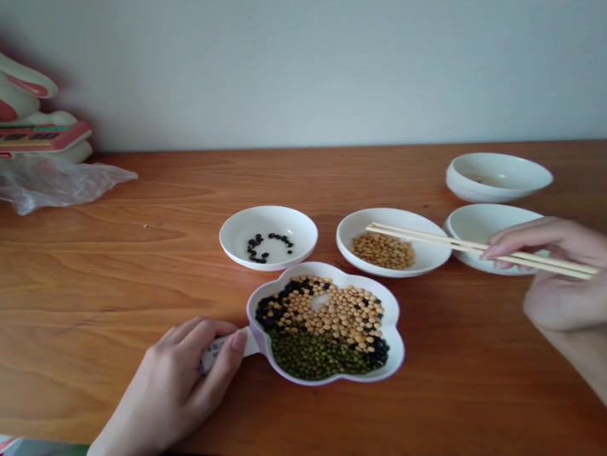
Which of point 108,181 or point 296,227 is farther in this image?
point 108,181

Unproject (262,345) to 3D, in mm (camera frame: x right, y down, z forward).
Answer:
(-37, 137, 231)

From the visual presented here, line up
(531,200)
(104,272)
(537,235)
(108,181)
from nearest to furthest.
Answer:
1. (537,235)
2. (104,272)
3. (108,181)
4. (531,200)

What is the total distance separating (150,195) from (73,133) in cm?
22.8

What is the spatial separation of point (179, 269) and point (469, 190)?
17.43 inches

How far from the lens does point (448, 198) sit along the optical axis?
47.3 centimetres

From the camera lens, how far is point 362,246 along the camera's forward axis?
0.358 meters

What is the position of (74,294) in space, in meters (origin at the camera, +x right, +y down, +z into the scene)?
(-0.284, 0.112, 0.283)

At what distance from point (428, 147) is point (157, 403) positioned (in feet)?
2.136

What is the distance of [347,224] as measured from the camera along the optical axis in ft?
1.096

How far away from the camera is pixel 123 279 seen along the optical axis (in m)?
0.303

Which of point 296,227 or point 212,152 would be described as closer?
point 296,227

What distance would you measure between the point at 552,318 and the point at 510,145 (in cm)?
47.5

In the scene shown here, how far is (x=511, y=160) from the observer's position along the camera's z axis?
1.479 ft

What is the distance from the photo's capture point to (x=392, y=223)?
0.335 m

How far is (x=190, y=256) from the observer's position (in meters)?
0.340

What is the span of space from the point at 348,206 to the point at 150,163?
420mm

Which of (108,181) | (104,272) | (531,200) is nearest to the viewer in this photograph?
(104,272)

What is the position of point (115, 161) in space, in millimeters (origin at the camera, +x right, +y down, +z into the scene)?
(-406, -193, 504)

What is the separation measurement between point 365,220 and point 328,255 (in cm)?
8.0

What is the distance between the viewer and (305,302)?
298mm

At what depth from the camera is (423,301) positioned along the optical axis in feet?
1.080
